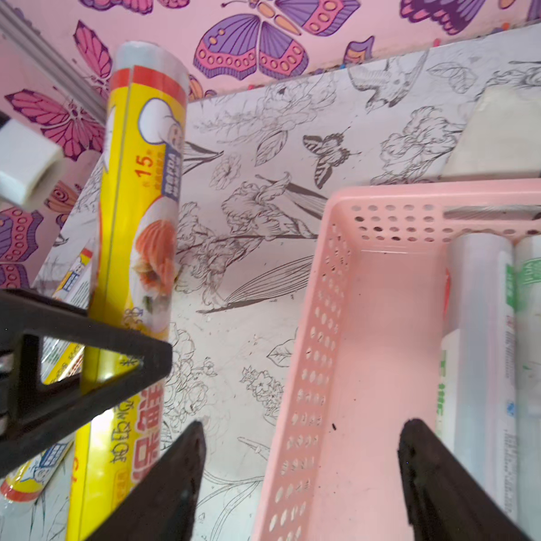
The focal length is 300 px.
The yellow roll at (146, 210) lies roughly 0.123 m from the fingertips.
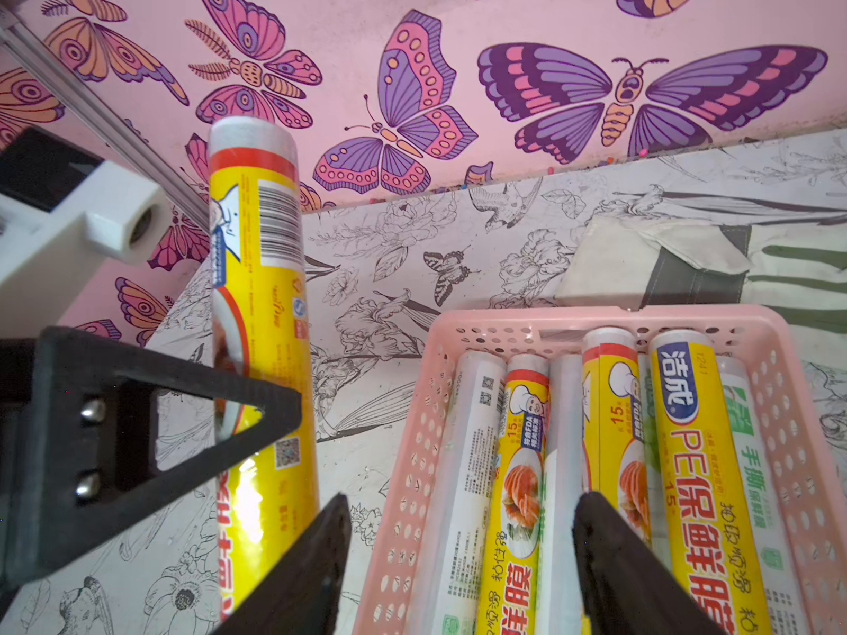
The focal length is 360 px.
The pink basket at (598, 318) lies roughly 0.211 m from the fingertips.
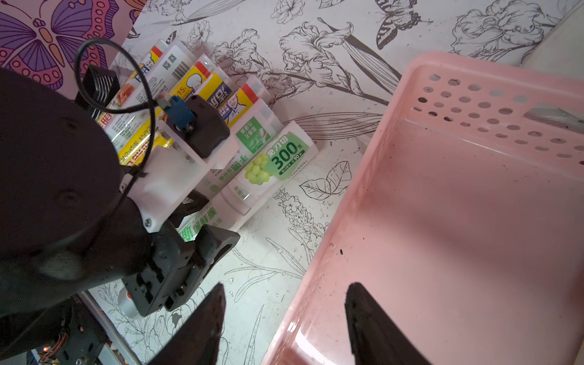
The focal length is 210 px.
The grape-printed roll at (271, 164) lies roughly 0.150 m from the fingertips.
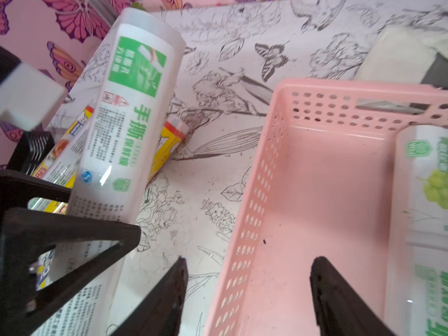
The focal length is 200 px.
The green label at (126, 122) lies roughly 0.119 m from the fingertips.
